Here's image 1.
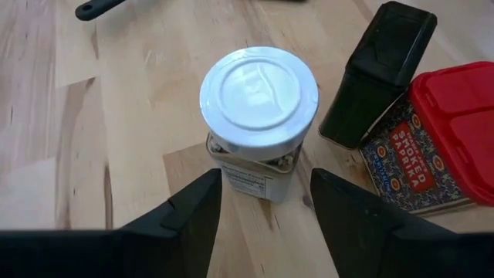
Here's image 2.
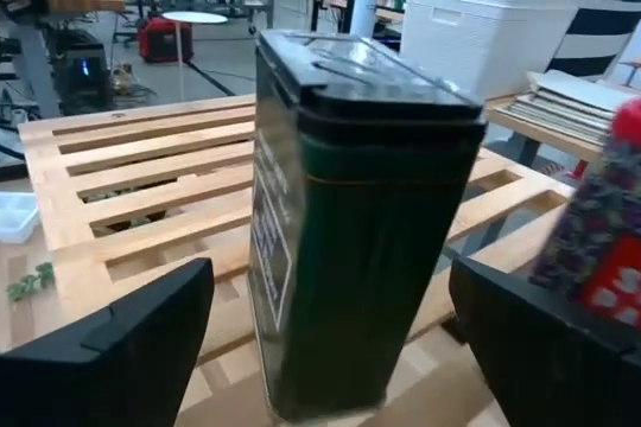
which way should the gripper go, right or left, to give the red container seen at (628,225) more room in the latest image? Left
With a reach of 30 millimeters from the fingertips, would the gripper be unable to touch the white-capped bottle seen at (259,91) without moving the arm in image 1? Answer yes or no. Yes
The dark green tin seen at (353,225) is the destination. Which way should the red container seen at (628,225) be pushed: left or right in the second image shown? Left
